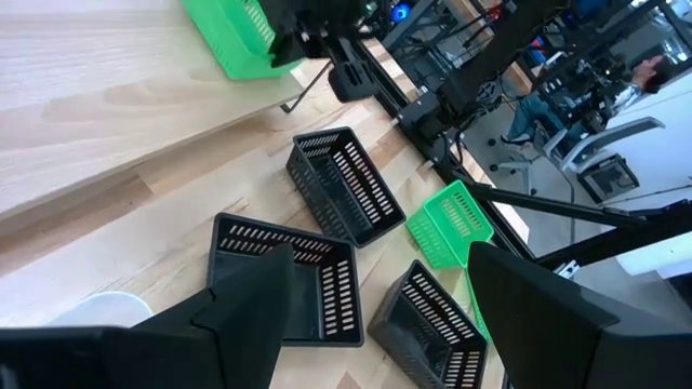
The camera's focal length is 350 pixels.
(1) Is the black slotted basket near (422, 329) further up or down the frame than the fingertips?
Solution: down
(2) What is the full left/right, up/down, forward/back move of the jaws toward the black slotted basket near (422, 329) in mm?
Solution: 89 to the right / 277 down / 293 forward
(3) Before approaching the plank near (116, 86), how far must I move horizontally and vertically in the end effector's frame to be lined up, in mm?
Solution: 224 to the left / 43 up
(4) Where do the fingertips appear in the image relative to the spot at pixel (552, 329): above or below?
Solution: above
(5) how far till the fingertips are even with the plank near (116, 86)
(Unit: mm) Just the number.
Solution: 236
